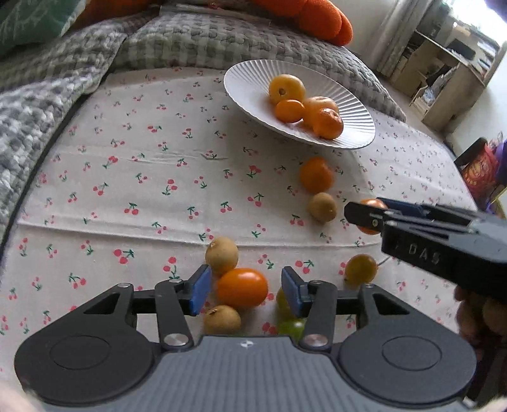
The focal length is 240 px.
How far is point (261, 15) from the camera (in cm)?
41.5
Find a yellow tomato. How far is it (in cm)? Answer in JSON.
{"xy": [361, 269], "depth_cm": 18.3}
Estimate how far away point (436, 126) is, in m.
1.443
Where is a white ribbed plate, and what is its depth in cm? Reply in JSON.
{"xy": [247, 82], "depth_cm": 28.6}
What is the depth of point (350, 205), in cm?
18.0
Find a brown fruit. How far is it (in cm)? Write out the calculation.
Pixel: (322, 207)
Endpoints: (314, 195), (331, 221)
Size in pixels = sqrt((331 - 314)^2 + (221 - 195)^2) = 31 px
Physical size: about 2.9 cm
Distance = focal length * physical size / size in pixels = 240 * 2.9 / 31 = 22.5 cm
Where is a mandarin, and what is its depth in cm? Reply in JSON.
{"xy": [316, 174], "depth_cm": 22.5}
